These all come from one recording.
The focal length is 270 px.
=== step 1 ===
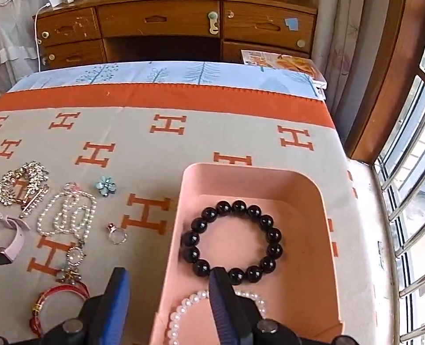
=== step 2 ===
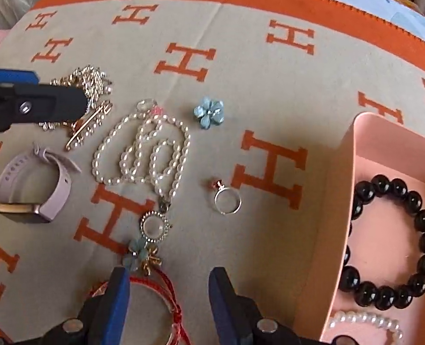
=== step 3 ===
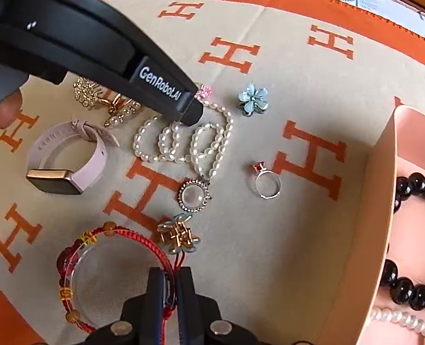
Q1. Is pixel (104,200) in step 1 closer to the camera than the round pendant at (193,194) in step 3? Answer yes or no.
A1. no

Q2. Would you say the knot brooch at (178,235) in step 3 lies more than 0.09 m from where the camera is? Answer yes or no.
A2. yes

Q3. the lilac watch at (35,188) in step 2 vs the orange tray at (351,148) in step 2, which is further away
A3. lilac watch

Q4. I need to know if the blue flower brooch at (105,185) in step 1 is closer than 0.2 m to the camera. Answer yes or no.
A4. no

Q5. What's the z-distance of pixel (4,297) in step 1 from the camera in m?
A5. 0.184

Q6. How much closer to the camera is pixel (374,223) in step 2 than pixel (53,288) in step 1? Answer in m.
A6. 0.044

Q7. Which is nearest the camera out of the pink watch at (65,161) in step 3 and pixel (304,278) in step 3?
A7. pixel (304,278) in step 3

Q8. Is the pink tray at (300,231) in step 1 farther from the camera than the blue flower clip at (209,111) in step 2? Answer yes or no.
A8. yes

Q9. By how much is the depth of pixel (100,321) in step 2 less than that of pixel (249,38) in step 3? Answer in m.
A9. 0.163

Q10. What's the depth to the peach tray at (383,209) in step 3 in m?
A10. 0.106

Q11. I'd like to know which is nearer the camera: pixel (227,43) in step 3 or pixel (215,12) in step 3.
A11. pixel (227,43) in step 3

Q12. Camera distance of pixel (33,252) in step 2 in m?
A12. 0.155

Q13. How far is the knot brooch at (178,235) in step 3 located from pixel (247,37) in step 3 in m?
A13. 0.196

